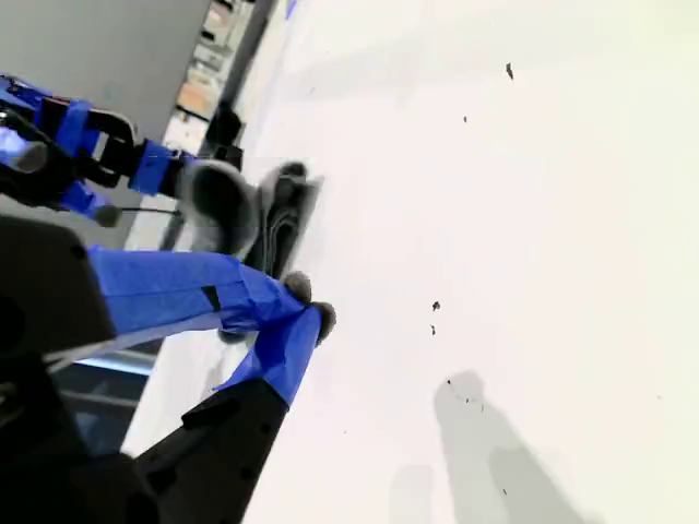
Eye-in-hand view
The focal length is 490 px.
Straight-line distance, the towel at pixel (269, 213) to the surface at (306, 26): 29 cm.
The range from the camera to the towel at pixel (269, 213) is 34 cm.
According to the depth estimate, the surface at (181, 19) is 96 cm from the camera.
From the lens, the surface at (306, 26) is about 53 cm away.
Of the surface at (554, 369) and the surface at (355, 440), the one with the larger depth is the surface at (355, 440).
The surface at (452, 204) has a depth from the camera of 18 cm.
